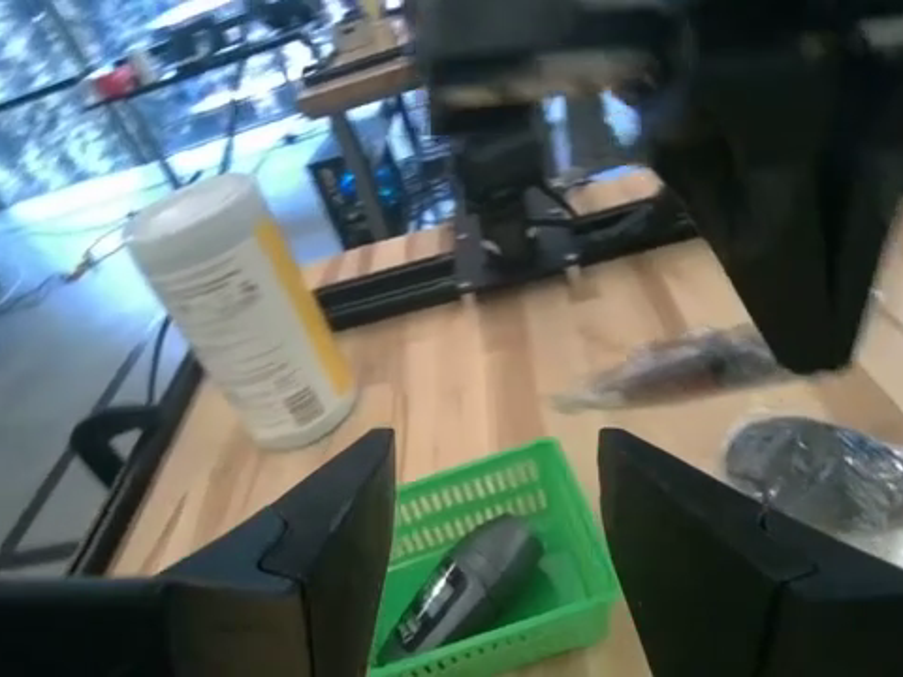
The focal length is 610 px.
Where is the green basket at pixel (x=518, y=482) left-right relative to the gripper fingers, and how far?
Roughly 0.032m right.
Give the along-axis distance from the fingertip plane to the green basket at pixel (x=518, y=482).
I'd say 0.232m.
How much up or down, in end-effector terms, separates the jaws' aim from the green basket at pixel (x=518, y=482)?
Around 0.156m down, I think.
